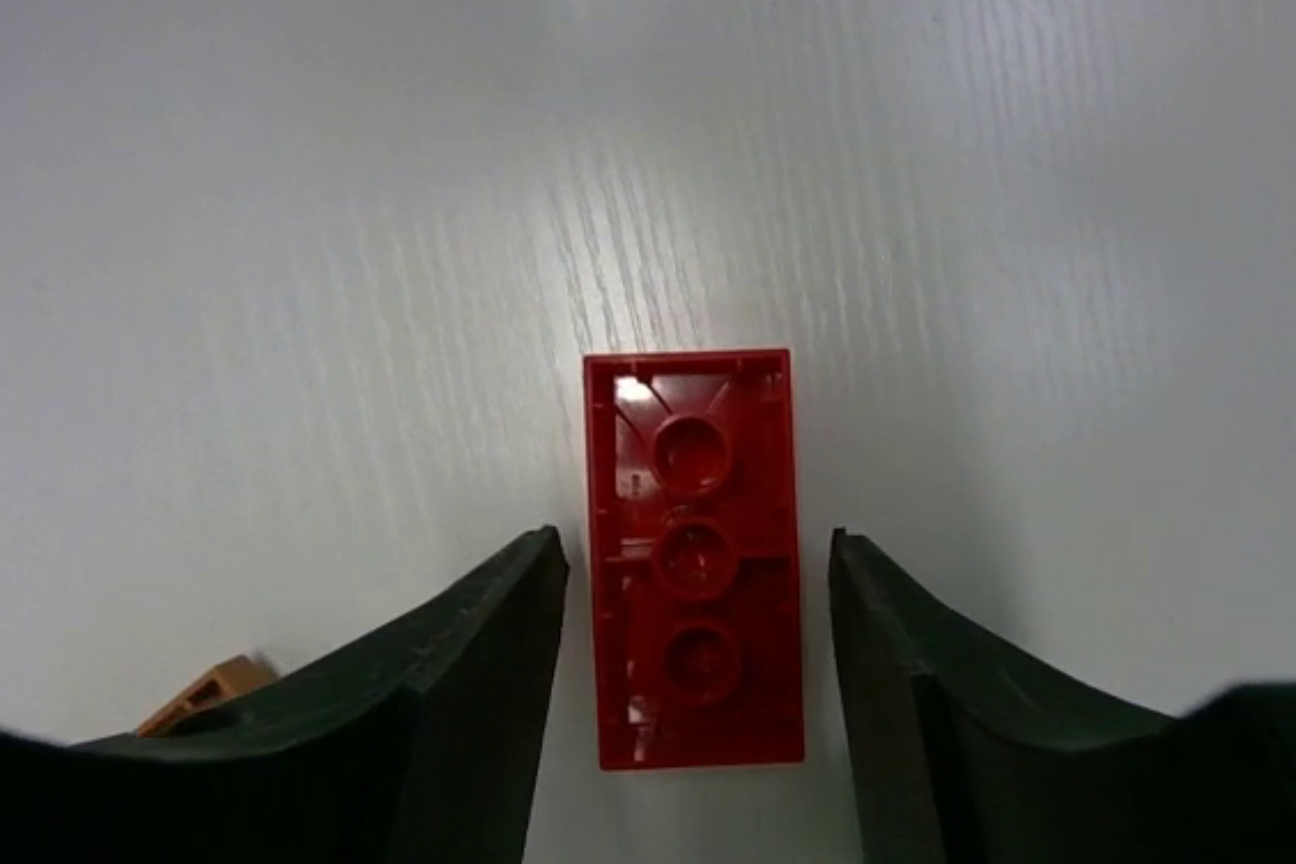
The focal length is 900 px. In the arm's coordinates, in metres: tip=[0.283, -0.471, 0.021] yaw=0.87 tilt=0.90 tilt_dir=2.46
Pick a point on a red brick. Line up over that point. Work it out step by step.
Red brick: pixel (695, 651)
Where the gripper would land: (694, 556)
Gap right in the picture ≈ 0.000 m
Gap up in the picture ≈ -0.014 m
Picture right, in the arm's axes = (cos(yaw), sin(yaw)) = (cos(0.87), sin(0.87)) = (0.645, 0.764)
Picture up, in the arm's axes = (-sin(yaw), cos(yaw)) = (-0.764, 0.645)
Move = gap right × picture right + gap up × picture up = 0.000 × (0.645, 0.764) + (-0.014) × (-0.764, 0.645) = (0.011, -0.009) m
New position = tip + move = (0.283, -0.471) + (0.011, -0.009) = (0.294, -0.480) m
Length of the move = √(0.011² + (-0.009)²) = 0.014 m
Already lined up (within 0.02 m)? 0.014 < 0.02, so yes
